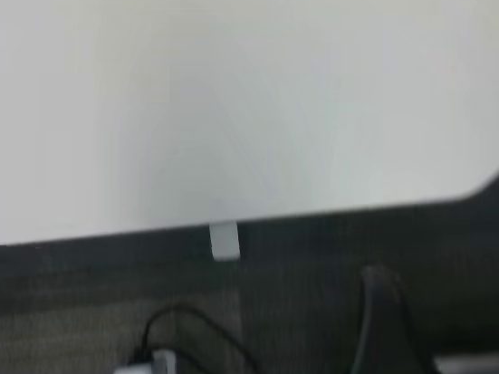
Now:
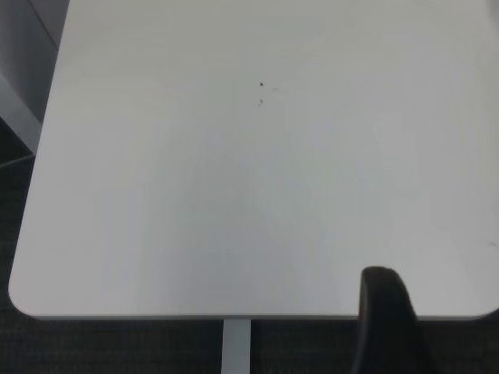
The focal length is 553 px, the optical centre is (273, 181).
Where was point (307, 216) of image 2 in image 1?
[276, 111]
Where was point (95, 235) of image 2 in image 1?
[48, 155]
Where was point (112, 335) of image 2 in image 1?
hidden
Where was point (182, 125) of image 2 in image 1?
[123, 16]
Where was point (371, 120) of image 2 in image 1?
out of view
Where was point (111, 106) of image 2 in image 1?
out of view
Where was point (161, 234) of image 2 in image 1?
[120, 147]
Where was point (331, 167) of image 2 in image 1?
[297, 51]
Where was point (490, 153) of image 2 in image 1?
[472, 17]
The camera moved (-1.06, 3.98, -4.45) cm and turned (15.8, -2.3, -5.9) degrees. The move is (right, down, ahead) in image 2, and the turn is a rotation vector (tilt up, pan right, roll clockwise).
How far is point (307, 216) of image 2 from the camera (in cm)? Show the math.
Same point in image 1: (276, 111)
Lens distortion: small
Corrected for the turn = (276, 111) rotated by (-15.8, 2.3, 5.9) degrees = (298, 266)
Shift in y = 266 - 216 = 50 px
Pixels from centre = 266 - 181 = 85 px
Depth = (focal length * move down - pixels from centre * move ahead) / shift = (553 * 3.98 - 85 * (-4.45)) / 50 = (2200.94 - (-378.25)) / 50 = 2579.19 / 50 = 51.6 cm
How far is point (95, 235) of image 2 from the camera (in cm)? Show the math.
Same point in image 1: (48, 155)
Lens distortion: small
Corrected for the turn = (48, 155) rotated by (-15.8, 2.3, 5.9) degrees = (65, 286)
Shift in y = 286 - 235 = 51 px
Pixels from centre = 286 - 181 = 105 px
Depth = (focal length * move down - pixels from centre * move ahead) / shift = (553 * 3.98 - 105 * (-4.45)) / 51 = (2200.94 - (-467.25)) / 51 = 2668.19 / 51 = 52.3 cm
